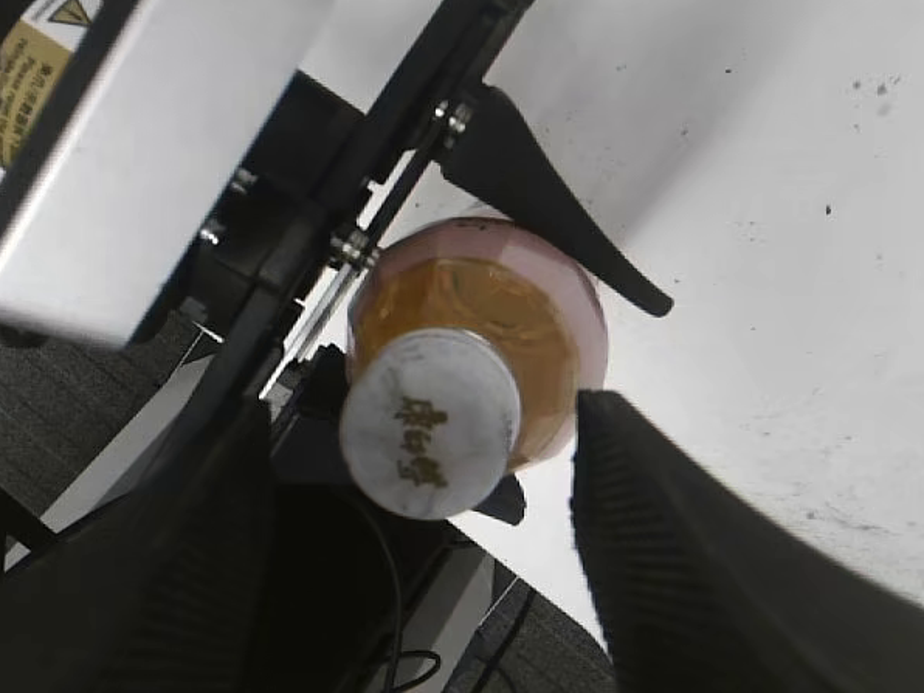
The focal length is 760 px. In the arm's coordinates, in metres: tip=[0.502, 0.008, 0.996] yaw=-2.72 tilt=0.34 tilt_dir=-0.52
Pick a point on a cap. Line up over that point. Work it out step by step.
Cap: pixel (428, 425)
Going straight down, the gripper lands at: (433, 434)
Error right in the image ≈ -0.001 m
Error up in the image ≈ 0.001 m
Image right, in the arm's axes = (cos(yaw), sin(yaw)) = (cos(-2.72), sin(-2.72)) = (-0.912, -0.409)
Image up, in the arm's axes = (-sin(yaw), cos(yaw)) = (0.409, -0.912)
Move = error right × image right + error up × image up = -0.001 × (-0.912, -0.409) + 0.001 × (0.409, -0.912) = (0.001, -0.001) m
New position = tip + move = (0.502, 0.008) + (0.001, -0.001) = (0.503, 0.007) m
Distance to move = √(0.001² + (-0.001)²) = 0.001 m
Lined up already (within 0.02 m)? 0.001 < 0.02, so yes
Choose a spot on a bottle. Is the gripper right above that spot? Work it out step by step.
Bottle: pixel (490, 313)
Going straight down, the gripper lands at: (433, 434)
Error right in the image ≈ 0.006 m
Error up in the image ≈ 0.014 m
Image right, in the arm's axes = (cos(yaw), sin(yaw)) = (cos(-2.72), sin(-2.72)) = (-0.912, -0.409)
Image up, in the arm's axes = (-sin(yaw), cos(yaw)) = (0.409, -0.912)
Move = error right × image right + error up × image up = 0.006 × (-0.912, -0.409) + 0.014 × (0.409, -0.912) = (0.000, -0.015) m
New position = tip + move = (0.502, 0.008) + (0.000, -0.015) = (0.502, -0.007) m
Distance to move = √(0.000² + (-0.015)²) = 0.015 m
Lined up (within 0.02 m)? 0.015 < 0.02, so yes
